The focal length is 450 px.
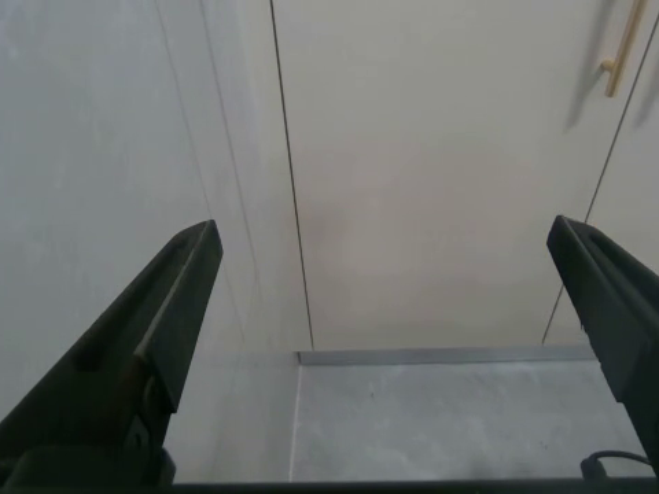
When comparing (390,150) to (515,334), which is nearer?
(390,150)

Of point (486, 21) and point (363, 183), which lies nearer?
point (486, 21)

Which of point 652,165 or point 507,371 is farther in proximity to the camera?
point 507,371

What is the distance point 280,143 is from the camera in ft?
1.699

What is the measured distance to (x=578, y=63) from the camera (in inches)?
17.33

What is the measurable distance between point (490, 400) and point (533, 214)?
15.78 inches

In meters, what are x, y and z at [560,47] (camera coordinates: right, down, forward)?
(0.230, -0.198, 0.430)

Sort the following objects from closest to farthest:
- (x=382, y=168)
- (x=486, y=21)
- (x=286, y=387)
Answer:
(x=486, y=21) → (x=382, y=168) → (x=286, y=387)

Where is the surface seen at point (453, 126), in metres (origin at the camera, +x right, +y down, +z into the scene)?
(0.137, -0.133, 0.487)

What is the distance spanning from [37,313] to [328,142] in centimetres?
39.6

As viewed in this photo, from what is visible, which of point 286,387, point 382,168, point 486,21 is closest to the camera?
point 486,21

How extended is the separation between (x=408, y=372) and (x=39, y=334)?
74.7 cm

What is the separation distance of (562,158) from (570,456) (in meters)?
0.513

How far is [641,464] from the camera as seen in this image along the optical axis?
697 mm

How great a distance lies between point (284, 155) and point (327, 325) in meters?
0.295

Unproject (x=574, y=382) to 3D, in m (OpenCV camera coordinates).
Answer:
(0.460, 0.253, 0.805)

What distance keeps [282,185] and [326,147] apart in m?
0.078

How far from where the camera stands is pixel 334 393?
2.657 feet

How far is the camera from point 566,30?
421 millimetres

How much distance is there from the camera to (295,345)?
75.4 centimetres

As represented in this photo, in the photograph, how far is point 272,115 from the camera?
0.497 meters

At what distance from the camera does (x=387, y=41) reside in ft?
1.430

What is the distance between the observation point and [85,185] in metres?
0.184
